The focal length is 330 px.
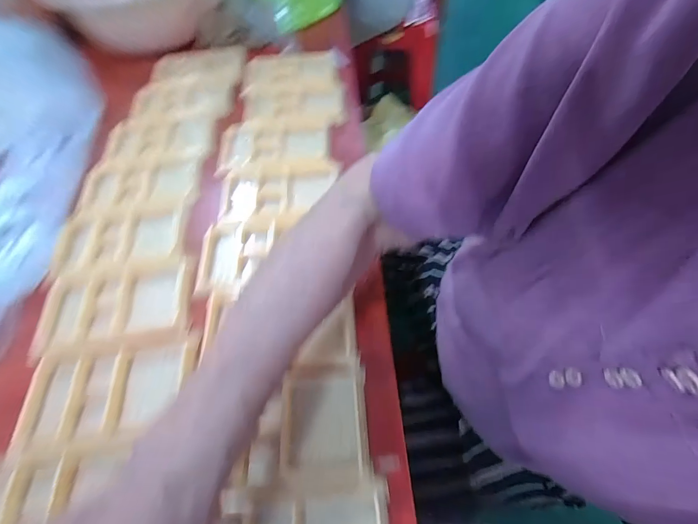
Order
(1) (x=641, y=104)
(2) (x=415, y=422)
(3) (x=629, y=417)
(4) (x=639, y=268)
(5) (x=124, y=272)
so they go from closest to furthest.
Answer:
(1) (x=641, y=104) < (4) (x=639, y=268) < (3) (x=629, y=417) < (5) (x=124, y=272) < (2) (x=415, y=422)

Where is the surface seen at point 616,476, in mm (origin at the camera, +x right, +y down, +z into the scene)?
(185, 148, 227)

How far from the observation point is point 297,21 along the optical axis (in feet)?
2.06

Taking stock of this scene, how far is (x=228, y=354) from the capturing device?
193mm

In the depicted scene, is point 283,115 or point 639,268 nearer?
point 639,268

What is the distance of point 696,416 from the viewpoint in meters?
0.18

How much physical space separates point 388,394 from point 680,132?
233 mm

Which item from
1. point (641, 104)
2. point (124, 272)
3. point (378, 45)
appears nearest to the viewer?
point (641, 104)

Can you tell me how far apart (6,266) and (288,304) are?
1.116 feet

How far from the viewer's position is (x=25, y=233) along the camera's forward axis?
1.177 ft

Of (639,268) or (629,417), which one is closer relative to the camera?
(639,268)

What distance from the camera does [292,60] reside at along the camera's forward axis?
50.8 cm

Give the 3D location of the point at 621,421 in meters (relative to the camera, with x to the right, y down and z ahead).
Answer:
(0.179, 0.105, 0.216)

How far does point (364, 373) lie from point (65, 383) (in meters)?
0.27

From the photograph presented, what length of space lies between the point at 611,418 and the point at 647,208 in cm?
14.9

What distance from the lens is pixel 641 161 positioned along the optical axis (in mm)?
154

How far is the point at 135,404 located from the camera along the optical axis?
0.879ft

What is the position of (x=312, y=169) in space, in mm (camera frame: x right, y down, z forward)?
(-44, -110, 393)

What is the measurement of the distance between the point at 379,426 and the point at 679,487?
7.29 inches

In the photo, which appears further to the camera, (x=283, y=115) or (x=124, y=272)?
(x=283, y=115)

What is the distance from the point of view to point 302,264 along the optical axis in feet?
0.69

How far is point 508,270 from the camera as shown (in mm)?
246

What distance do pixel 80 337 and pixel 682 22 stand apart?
43.3 cm
